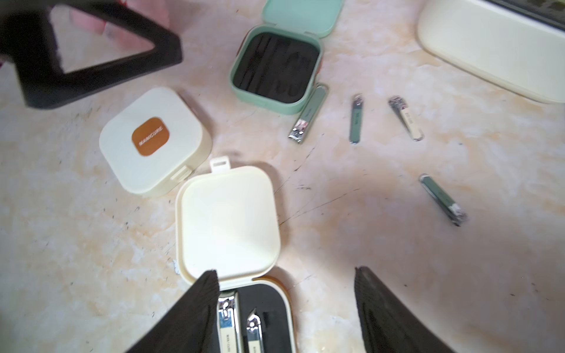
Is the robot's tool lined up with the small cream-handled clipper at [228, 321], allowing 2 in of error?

No

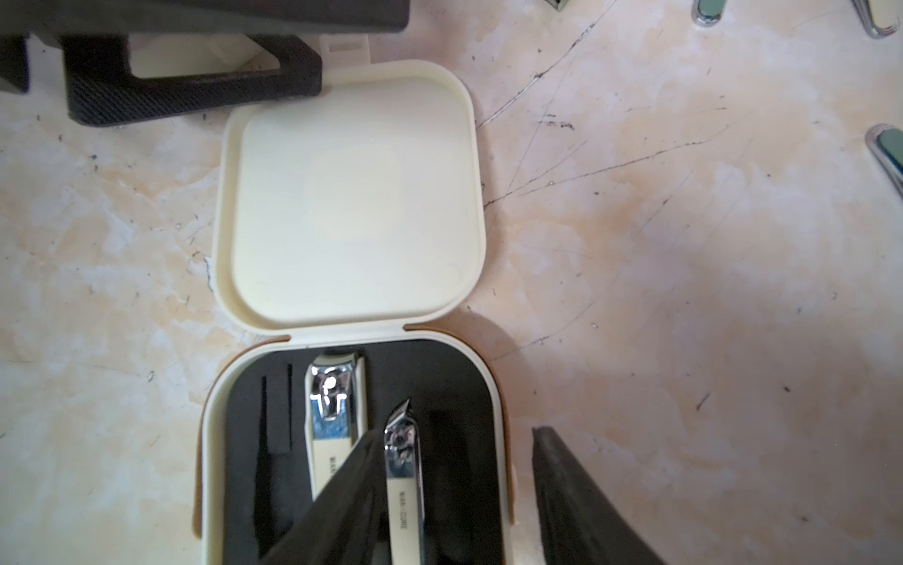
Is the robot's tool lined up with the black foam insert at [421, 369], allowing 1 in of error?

Yes

